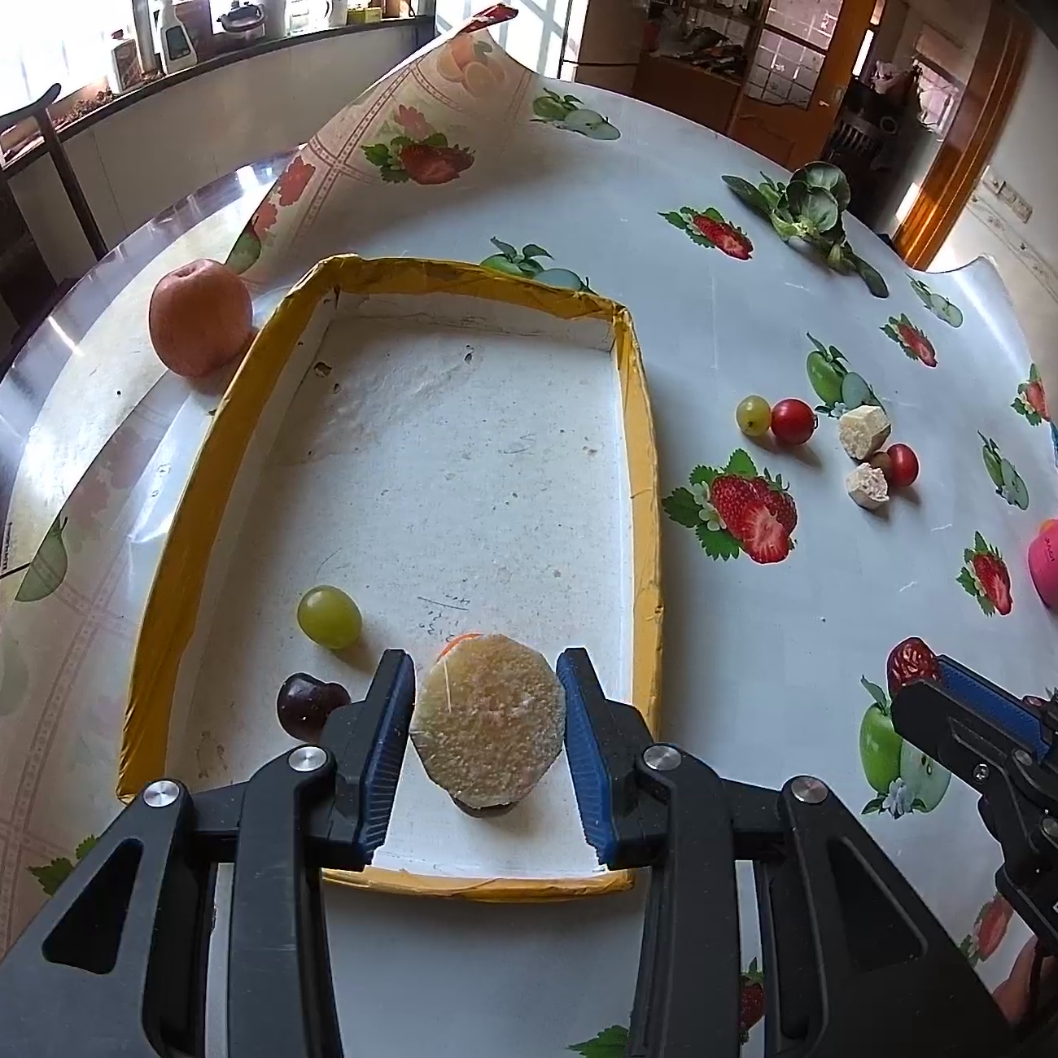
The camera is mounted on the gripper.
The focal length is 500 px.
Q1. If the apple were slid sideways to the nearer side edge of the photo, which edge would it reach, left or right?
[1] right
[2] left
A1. 2

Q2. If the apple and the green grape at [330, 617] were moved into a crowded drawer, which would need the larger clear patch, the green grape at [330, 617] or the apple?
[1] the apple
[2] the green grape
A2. 1

